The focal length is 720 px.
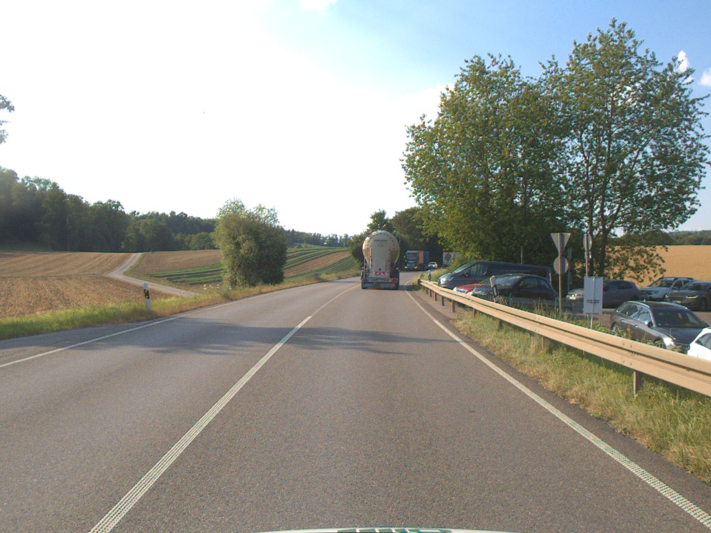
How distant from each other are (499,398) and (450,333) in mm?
8292

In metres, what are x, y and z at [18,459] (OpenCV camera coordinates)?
(-2.65, 1.44, 5.65)

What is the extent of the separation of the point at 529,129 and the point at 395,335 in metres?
26.5

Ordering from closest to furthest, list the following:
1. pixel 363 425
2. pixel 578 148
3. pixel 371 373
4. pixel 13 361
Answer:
pixel 363 425
pixel 371 373
pixel 13 361
pixel 578 148

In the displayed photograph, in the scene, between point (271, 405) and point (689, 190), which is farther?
point (689, 190)

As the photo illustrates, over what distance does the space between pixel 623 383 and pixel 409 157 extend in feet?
121

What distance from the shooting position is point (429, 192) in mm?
43585

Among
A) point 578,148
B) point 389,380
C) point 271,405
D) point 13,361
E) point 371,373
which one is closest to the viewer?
point 271,405

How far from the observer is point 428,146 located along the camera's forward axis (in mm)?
43566

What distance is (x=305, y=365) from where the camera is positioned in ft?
35.9

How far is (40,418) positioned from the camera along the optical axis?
7177 millimetres

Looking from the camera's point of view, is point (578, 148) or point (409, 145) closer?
point (578, 148)

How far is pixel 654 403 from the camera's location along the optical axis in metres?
7.00

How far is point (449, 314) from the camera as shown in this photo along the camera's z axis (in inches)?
938

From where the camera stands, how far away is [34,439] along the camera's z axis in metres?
6.22

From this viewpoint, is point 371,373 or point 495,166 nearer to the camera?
point 371,373

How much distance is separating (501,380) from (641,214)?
37.9m

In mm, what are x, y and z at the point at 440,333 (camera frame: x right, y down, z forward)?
(1982, 1496, 16834)

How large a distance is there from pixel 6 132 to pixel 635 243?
36712mm

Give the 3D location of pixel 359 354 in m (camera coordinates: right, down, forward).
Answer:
(0.07, 1.46, 12.54)

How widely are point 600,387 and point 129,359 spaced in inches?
285

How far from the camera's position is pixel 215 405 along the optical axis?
7890mm

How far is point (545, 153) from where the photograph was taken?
129 ft
